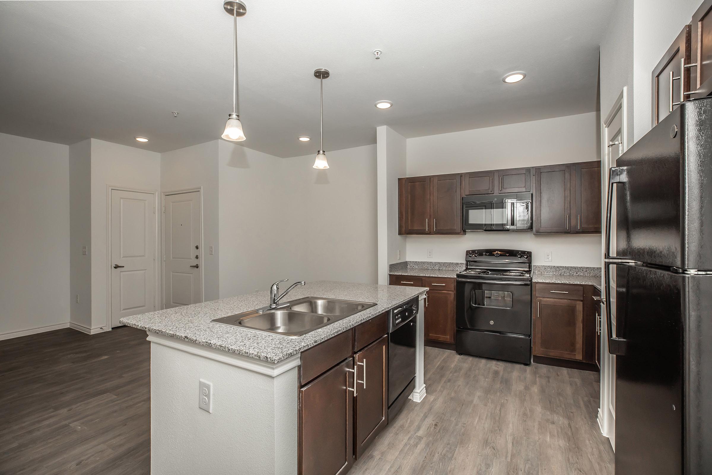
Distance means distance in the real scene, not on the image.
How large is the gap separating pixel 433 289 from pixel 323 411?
102 inches

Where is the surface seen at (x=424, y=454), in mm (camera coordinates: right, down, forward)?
(410, 1303, 2074)

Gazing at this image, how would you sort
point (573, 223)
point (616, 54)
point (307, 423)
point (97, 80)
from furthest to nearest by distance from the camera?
point (573, 223)
point (97, 80)
point (616, 54)
point (307, 423)

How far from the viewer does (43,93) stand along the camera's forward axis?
3139 mm

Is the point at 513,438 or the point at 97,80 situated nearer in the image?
the point at 513,438

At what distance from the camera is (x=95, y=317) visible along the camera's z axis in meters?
4.69

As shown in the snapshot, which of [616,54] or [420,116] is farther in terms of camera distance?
[420,116]

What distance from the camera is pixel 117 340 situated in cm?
438

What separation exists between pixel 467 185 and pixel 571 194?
40.7 inches

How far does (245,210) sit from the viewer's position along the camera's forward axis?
5121 millimetres

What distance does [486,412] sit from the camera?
2580 mm

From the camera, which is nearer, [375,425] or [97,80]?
[375,425]

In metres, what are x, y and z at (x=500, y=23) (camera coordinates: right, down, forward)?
(0.90, -1.33, 2.16)

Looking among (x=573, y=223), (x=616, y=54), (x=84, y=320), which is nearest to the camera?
(x=616, y=54)

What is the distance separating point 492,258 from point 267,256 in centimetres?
337

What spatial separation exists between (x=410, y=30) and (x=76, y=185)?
16.4ft

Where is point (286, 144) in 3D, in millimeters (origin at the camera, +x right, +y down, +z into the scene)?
(-1003, -1331, 4969)

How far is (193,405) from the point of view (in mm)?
1608

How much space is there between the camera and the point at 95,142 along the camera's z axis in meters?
4.62

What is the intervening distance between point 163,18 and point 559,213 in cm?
375

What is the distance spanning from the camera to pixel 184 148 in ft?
16.7

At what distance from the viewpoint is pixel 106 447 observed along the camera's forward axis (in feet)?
7.13

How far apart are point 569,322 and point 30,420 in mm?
4499
